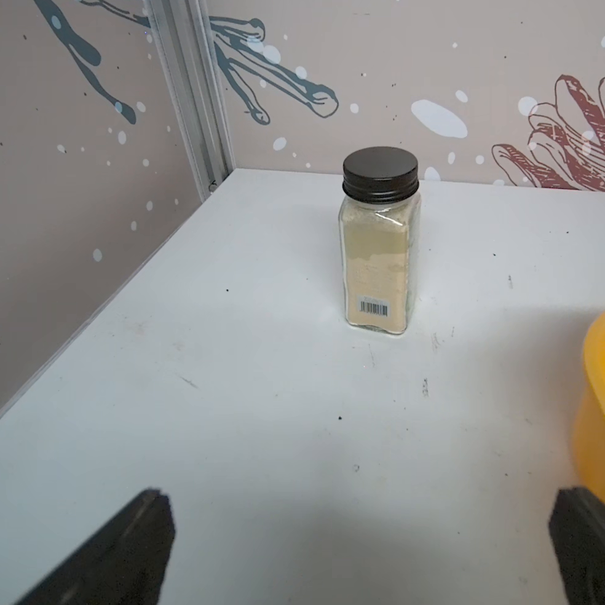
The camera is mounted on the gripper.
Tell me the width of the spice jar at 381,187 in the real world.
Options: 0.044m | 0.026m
0.044m
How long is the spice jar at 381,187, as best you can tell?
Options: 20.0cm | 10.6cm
10.6cm
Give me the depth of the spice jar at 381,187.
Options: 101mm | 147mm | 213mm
213mm
